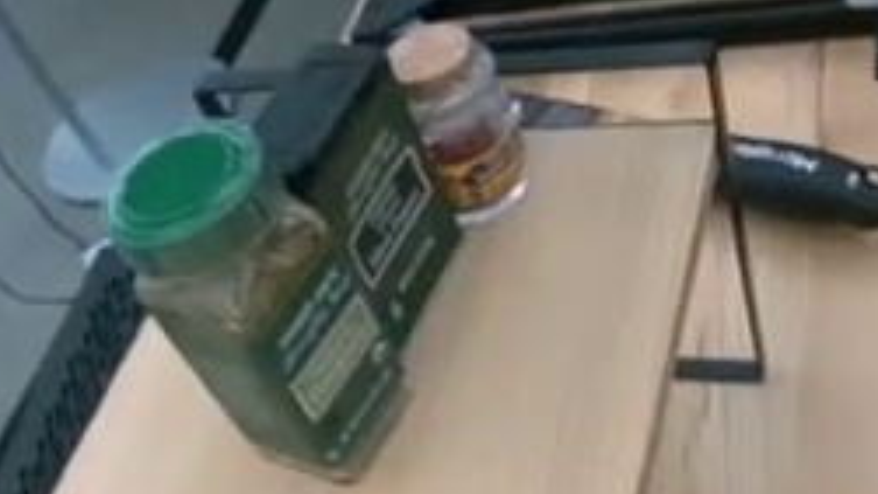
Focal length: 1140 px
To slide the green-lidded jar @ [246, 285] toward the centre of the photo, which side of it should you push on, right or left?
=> left
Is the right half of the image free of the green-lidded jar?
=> yes
